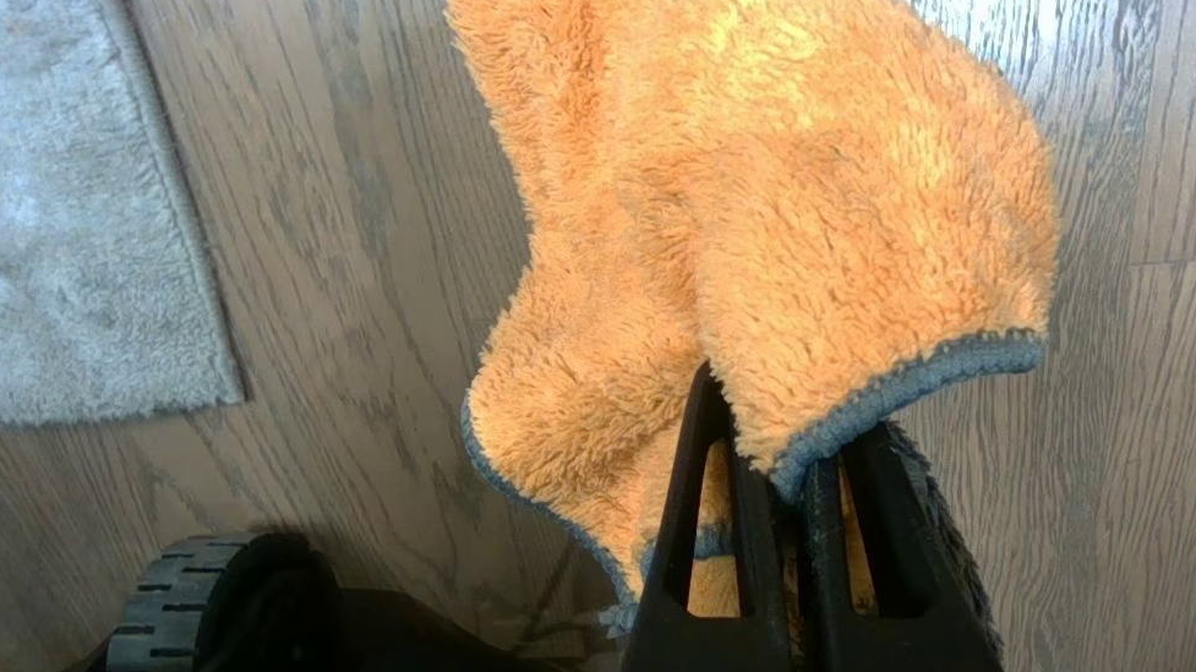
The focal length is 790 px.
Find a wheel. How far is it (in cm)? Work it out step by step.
Location: (227, 615)
Edges: (123, 611), (333, 611)
Size in pixels = 333 - 123 = 210 px
Real size ≈ 12.4 cm
Depth = focal length · real size / size in pixels = 790 · 12.4 / 210 = 46.6 cm
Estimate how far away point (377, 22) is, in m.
0.409
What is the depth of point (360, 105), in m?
0.426
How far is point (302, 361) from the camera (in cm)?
48.7
